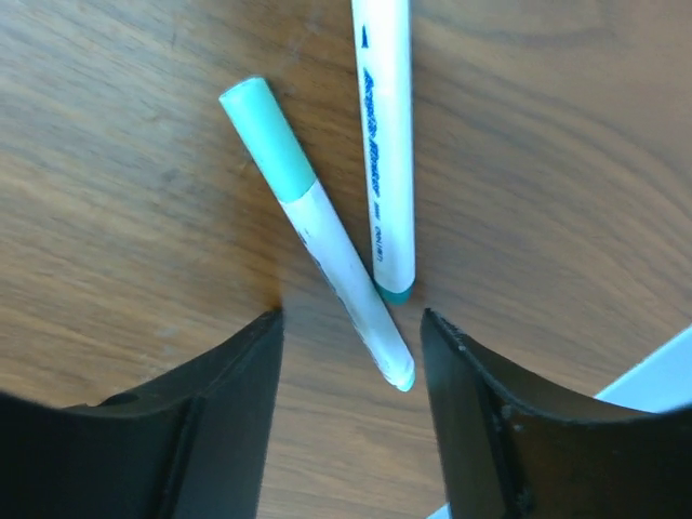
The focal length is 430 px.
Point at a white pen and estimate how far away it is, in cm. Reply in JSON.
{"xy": [255, 114], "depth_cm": 10.3}
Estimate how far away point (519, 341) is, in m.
0.17
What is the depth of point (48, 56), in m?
0.10
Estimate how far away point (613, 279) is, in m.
0.16
